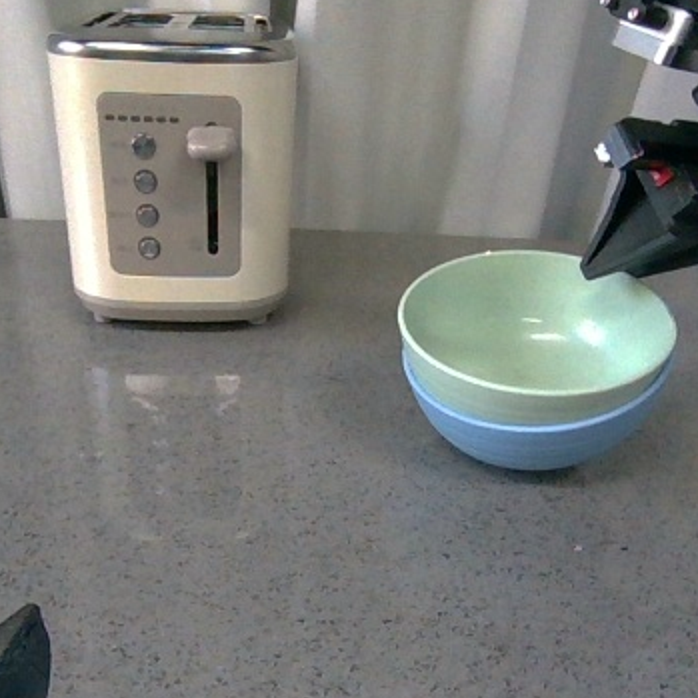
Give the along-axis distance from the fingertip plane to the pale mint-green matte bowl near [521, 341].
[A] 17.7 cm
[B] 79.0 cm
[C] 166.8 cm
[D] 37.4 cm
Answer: D
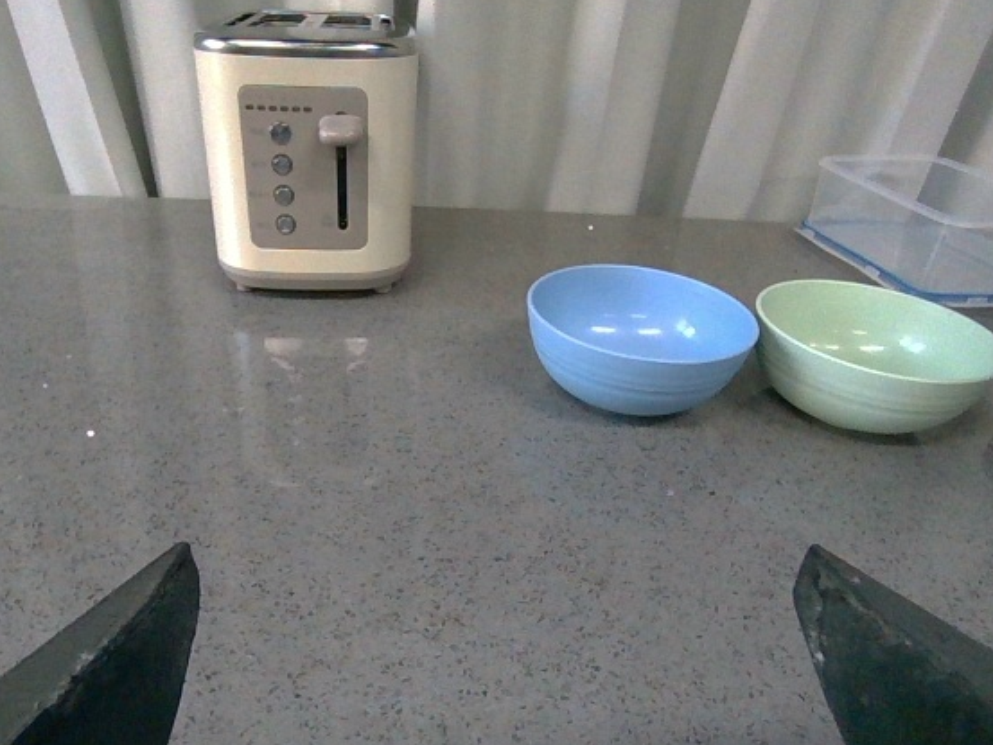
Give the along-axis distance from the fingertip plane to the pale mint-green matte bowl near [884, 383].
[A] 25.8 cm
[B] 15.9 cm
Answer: A
